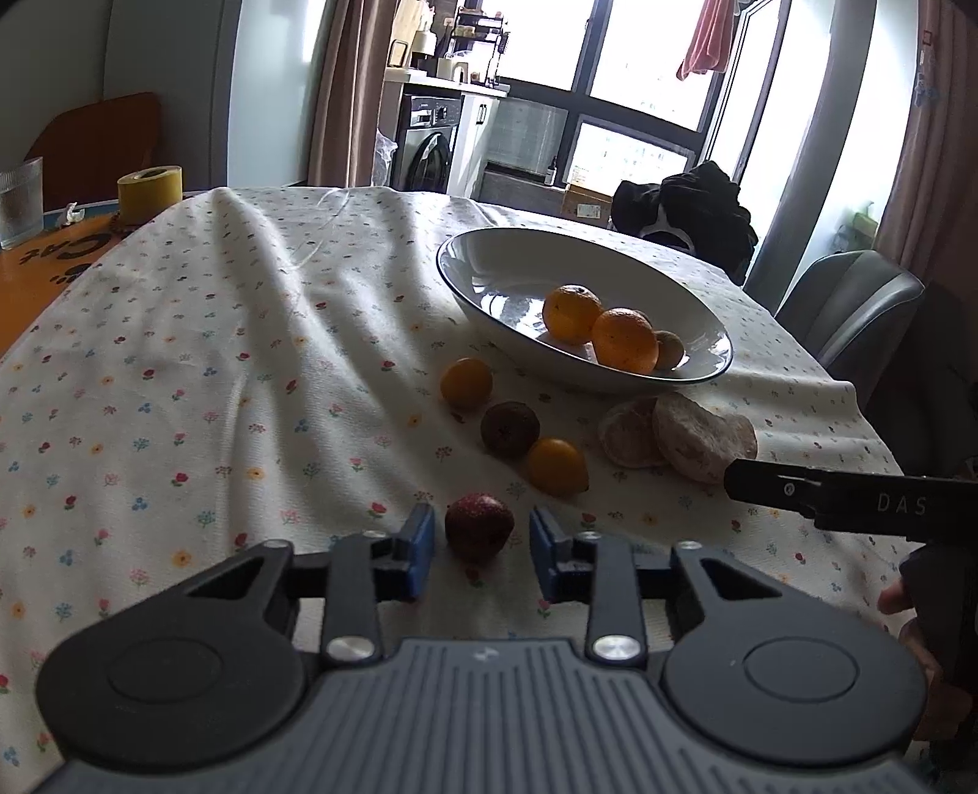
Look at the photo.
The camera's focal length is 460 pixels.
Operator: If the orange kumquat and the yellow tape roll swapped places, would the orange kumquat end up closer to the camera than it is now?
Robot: no
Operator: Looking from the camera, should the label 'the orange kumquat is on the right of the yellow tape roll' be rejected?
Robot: no
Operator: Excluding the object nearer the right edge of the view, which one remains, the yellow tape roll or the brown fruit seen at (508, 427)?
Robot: the yellow tape roll
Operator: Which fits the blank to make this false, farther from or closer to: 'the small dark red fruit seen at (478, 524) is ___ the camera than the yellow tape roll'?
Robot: farther from
